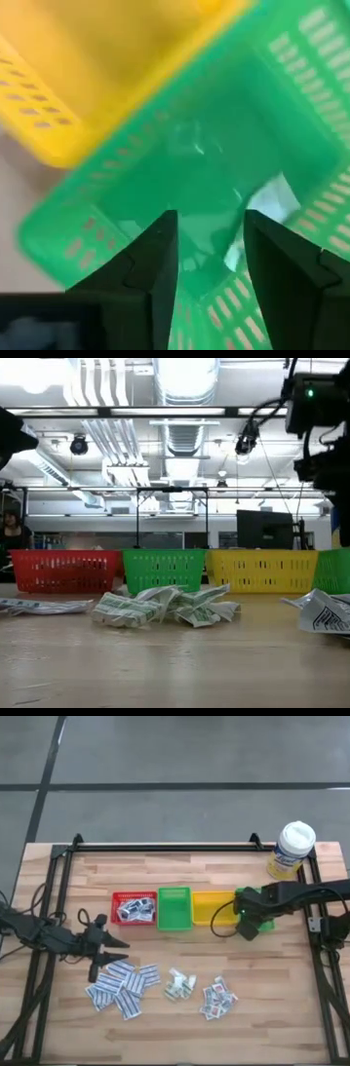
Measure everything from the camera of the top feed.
The approach-axis offset between the TCP and the pale packet seen at (273, 206) is 6.6 cm.
Relative to the end effector, the pale packet seen at (273, 206) falls on the right.
